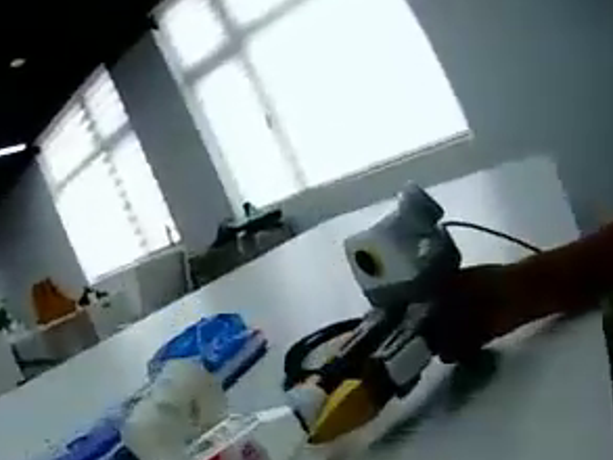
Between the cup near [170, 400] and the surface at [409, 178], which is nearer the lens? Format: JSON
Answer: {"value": "cup near [170, 400]"}
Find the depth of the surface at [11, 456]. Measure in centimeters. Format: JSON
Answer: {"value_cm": 43.3}
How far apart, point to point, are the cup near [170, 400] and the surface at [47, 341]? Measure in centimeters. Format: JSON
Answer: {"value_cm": 322.7}
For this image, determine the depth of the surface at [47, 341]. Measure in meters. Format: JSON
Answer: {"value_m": 2.893}
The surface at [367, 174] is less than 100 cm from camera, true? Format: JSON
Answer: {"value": false}
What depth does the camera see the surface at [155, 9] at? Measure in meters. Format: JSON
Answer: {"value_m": 3.069}
